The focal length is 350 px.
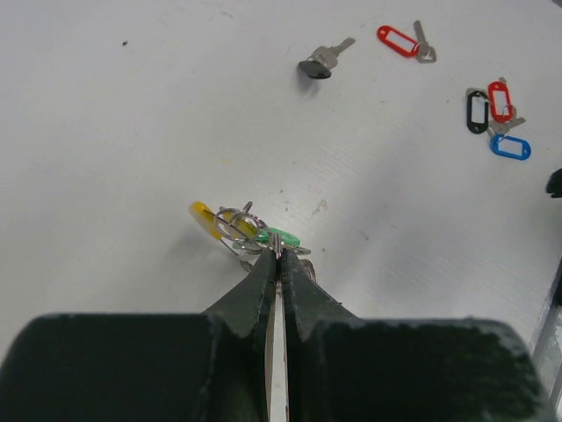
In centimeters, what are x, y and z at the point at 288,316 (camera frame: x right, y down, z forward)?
(0.2, 2.4, 8.1)

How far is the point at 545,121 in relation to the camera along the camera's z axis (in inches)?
15.00

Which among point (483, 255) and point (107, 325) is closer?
point (107, 325)

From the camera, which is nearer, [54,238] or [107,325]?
[107,325]

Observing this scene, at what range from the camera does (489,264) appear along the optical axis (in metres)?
0.329

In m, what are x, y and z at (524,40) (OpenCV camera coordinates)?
(0.287, -0.205, 0.401)

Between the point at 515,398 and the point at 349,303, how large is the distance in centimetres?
27.5

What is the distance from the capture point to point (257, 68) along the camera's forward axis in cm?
32.6

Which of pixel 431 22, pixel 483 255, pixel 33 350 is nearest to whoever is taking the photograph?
pixel 33 350

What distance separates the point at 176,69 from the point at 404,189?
0.240 metres

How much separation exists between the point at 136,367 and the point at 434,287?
32.4 centimetres

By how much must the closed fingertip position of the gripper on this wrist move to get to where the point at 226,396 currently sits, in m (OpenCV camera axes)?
(-0.007, 0.003, -0.110)

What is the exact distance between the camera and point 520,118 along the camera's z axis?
1.225 feet

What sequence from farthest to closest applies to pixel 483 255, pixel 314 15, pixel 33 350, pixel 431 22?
pixel 431 22 → pixel 314 15 → pixel 483 255 → pixel 33 350

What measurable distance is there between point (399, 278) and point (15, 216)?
1.043 ft

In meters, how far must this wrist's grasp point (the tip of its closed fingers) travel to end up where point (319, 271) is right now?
0.153

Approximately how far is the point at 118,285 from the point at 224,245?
86mm

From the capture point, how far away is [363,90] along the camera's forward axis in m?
0.343

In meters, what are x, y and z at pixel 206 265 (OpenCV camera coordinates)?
(-0.060, 0.041, 0.279)

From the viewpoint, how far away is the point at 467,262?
0.325m

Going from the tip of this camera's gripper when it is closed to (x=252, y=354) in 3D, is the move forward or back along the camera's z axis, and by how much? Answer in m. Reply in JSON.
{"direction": "back", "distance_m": 0.103}

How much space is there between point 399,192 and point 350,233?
2.58 inches

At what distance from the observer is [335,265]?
0.981ft

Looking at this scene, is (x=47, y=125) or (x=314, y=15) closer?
(x=47, y=125)

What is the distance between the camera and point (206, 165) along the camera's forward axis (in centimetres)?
29.7

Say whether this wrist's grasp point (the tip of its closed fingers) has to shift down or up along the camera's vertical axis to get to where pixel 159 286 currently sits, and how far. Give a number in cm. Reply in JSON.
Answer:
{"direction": "down", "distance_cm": 3.8}

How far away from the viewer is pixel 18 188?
0.264 meters
